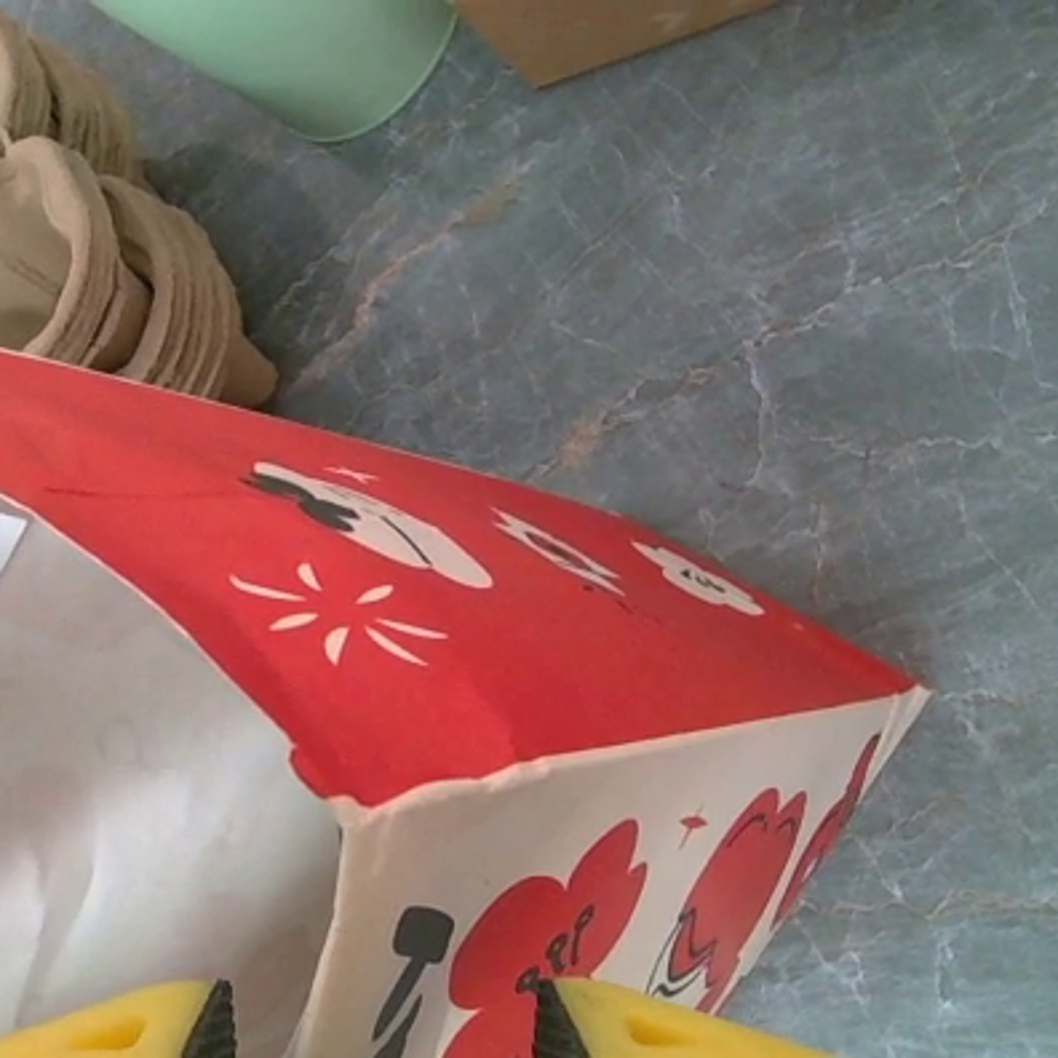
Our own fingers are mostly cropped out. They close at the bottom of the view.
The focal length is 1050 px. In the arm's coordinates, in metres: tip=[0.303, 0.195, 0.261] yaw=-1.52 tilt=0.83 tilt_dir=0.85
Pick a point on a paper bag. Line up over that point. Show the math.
Paper bag: pixel (396, 615)
Spot straight below the gripper: (383, 1025)
Gap right in the image ≈ -0.013 m
Gap up in the image ≈ 0.039 m
Image right, in the arm's axes = (cos(yaw), sin(yaw)) = (cos(-1.52), sin(-1.52)) = (0.051, -0.999)
Image up, in the arm's axes = (-sin(yaw), cos(yaw)) = (0.999, 0.051)
Move = gap right × image right + gap up × image up = -0.013 × (0.051, -0.999) + 0.039 × (0.999, 0.051) = (0.038, 0.015) m
Goal = tip + move = (0.303, 0.195) + (0.038, 0.015) = (0.341, 0.210) m
Length of the move = √(0.038² + 0.015²) = 0.041 m
Lined up before the move (within 0.02 m)? 0.041 ≥ 0.02, so no
